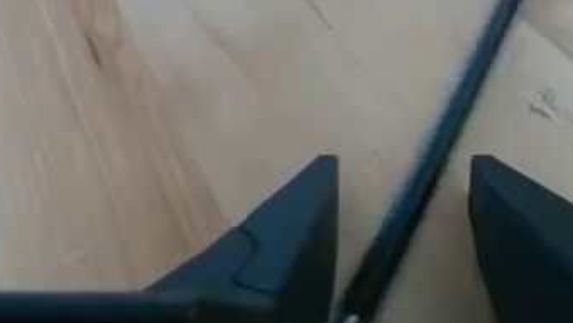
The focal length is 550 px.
**A gripper sweeps horizontally across the image from the right edge to the left edge. Which does it pass first, the brush handle @ x=381, y=262 or the slim dark-handled makeup brush @ x=470, y=93?**
the slim dark-handled makeup brush

**In a mirror-image copy of this photo, is the slim dark-handled makeup brush @ x=470, y=93 to the right or left of the brush handle @ x=381, y=262?**
left

**If this photo were flipped upside down, would the brush handle @ x=381, y=262 appear below the slim dark-handled makeup brush @ x=470, y=93?**
no

